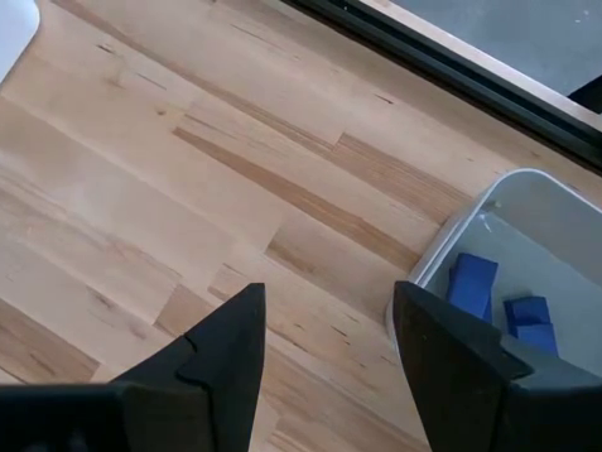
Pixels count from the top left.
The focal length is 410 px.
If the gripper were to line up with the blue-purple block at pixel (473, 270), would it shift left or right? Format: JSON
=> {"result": "right"}
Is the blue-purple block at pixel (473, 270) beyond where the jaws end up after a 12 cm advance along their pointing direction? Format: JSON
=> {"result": true}
